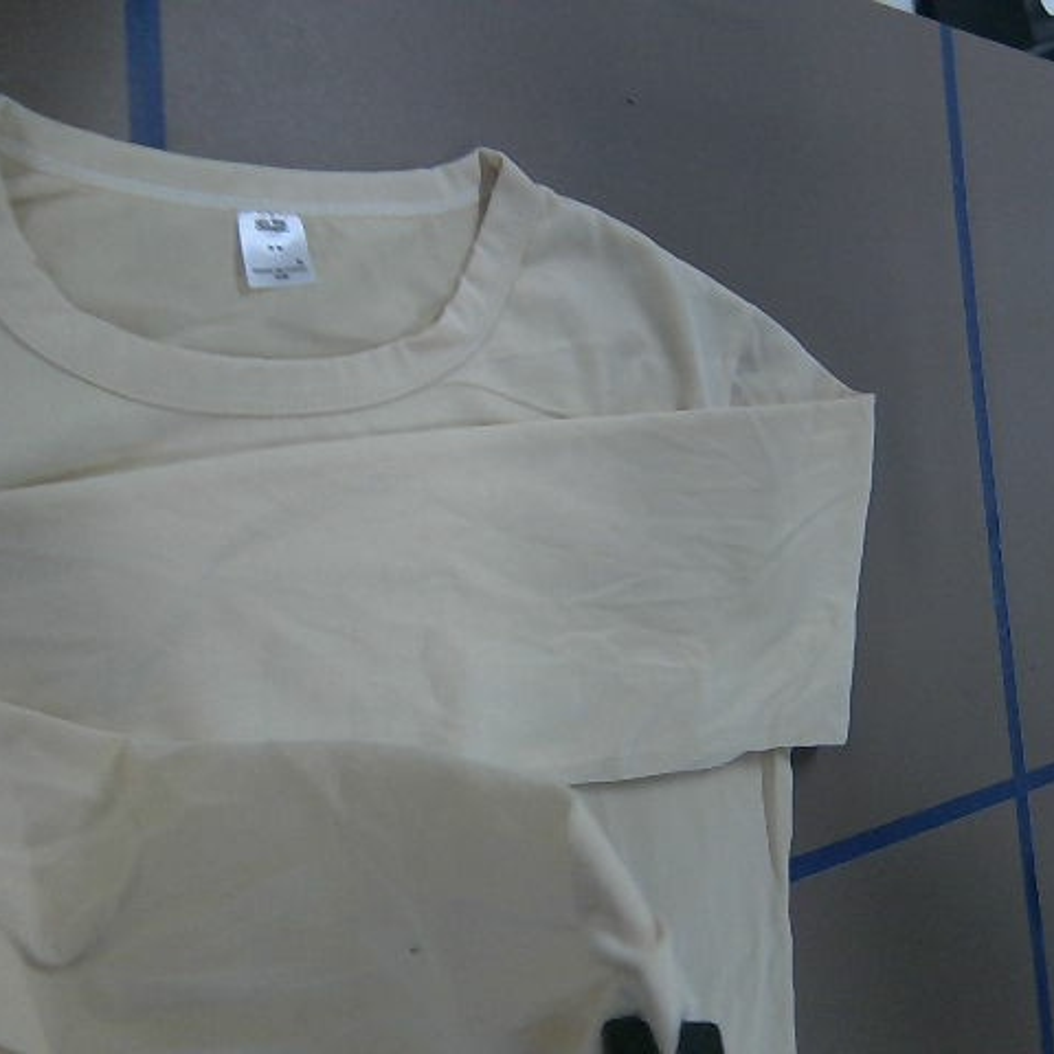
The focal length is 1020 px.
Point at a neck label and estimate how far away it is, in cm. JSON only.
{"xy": [275, 247], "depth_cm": 32.3}
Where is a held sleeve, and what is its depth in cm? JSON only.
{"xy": [328, 901], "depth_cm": 22.9}
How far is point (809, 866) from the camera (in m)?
0.434
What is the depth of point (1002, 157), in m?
0.561
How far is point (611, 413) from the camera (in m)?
0.393
